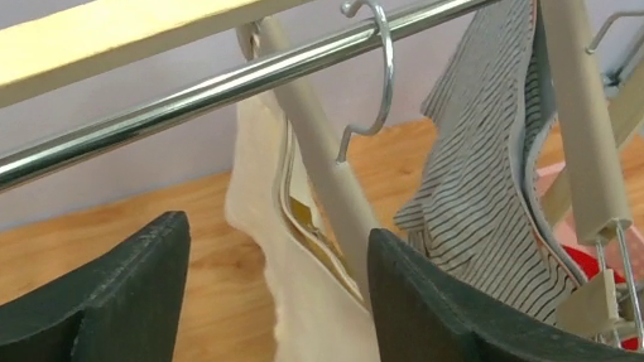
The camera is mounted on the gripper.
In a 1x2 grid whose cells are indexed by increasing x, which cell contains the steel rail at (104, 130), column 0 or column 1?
Column 0.
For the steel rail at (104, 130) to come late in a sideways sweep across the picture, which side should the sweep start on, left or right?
Right.
